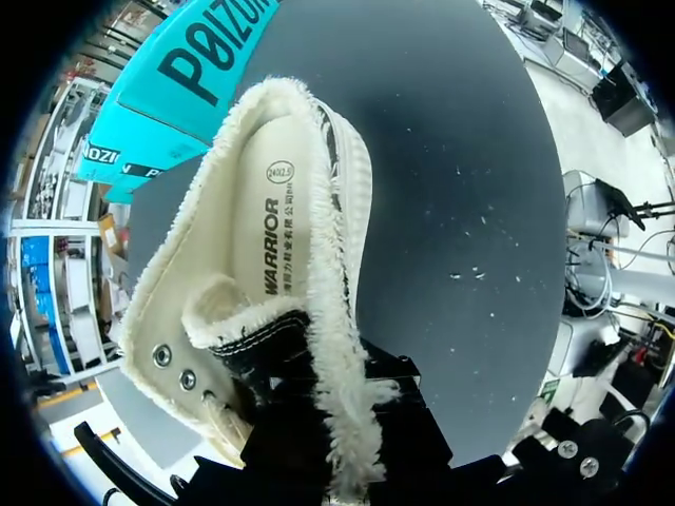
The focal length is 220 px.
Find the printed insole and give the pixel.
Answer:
(276, 210)

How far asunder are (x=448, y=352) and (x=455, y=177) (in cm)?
14.4

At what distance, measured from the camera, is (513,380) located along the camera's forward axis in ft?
0.47

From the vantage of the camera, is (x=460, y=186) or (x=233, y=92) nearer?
(x=460, y=186)

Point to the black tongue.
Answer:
[266, 335]

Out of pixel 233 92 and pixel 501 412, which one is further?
pixel 233 92

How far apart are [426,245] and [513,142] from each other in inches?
5.36

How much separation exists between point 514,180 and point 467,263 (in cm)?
8.8

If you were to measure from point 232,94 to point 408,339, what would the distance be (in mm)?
353

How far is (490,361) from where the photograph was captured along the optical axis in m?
0.15

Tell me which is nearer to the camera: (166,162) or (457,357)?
(457,357)

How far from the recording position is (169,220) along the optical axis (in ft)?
0.80

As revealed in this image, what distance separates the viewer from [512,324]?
146 mm

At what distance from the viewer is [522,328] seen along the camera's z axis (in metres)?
0.14

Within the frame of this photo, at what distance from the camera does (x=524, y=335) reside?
0.465ft

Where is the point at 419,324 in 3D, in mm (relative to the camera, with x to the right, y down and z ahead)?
(60, 52, 166)

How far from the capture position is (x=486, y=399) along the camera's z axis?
0.490ft

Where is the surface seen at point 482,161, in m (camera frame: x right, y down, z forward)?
(0.118, -0.083, 0.150)

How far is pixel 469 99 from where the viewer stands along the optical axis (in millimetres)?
148
